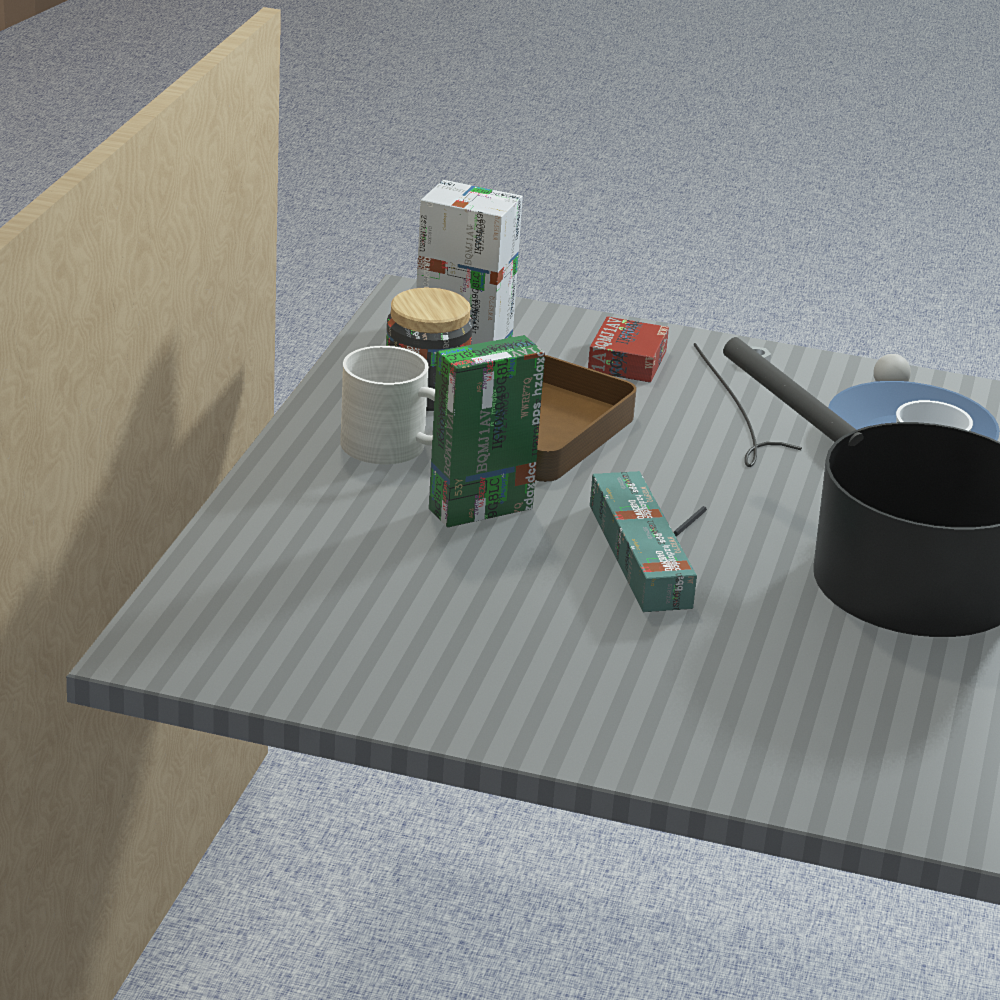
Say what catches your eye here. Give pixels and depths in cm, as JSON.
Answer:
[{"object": "ball", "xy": [892, 368], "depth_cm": 258.9}]

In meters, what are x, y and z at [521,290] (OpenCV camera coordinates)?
(0.040, -0.388, 4.490)

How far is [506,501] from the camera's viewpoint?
2.32 m

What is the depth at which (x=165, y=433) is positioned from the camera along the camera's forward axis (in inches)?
101.68

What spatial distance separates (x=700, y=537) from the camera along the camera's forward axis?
2318mm

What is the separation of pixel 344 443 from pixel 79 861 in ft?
1.80

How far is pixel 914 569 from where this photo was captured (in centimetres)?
215.6

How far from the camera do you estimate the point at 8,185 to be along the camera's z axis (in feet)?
15.64

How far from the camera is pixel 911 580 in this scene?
2.16 metres

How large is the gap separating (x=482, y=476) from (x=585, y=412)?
0.847ft

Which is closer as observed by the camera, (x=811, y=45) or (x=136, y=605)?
(x=136, y=605)

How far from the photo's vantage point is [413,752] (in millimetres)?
1993

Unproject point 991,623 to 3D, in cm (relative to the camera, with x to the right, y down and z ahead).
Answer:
(44.6, 11.2, 220.3)

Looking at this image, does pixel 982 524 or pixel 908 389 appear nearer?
pixel 982 524

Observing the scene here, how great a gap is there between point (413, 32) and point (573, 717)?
12.737 feet

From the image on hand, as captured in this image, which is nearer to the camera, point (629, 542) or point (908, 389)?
point (629, 542)

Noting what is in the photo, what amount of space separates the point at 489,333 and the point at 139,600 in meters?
0.60

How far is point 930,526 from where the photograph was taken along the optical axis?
2.13 metres
